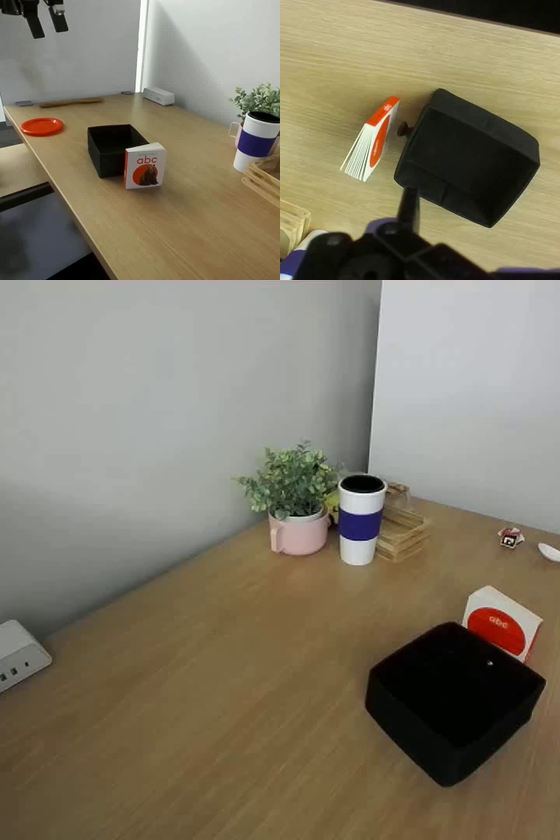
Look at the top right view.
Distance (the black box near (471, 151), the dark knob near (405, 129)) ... 10.5 centimetres
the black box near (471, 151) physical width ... 19.3 centimetres
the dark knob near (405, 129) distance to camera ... 45.2 centimetres
